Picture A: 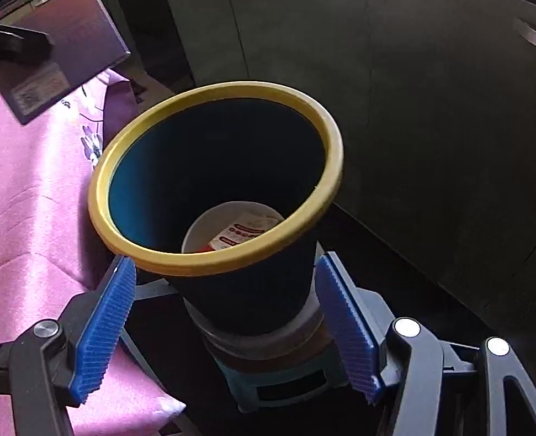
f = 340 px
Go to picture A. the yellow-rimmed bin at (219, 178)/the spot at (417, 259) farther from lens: the spot at (417, 259)
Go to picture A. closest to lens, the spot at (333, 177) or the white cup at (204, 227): the spot at (333, 177)
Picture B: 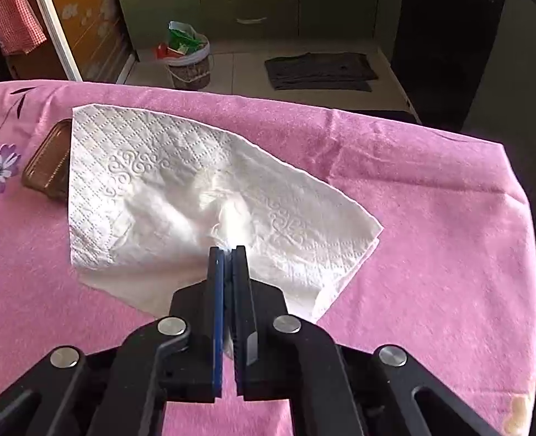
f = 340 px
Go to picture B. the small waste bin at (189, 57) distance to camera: 126 cm
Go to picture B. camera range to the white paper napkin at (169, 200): 13 cm
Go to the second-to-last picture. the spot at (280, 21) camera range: 63 cm
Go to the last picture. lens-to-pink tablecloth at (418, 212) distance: 21 cm
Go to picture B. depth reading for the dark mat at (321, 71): 148 cm
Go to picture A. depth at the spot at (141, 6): 113 cm
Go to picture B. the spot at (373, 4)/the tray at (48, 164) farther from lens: the spot at (373, 4)
